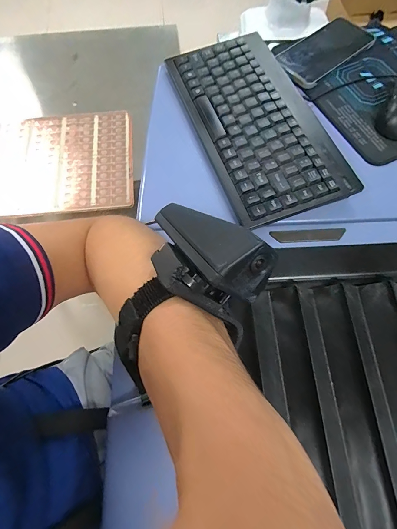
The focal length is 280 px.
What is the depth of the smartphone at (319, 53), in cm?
42.7
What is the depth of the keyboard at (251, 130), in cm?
36.6
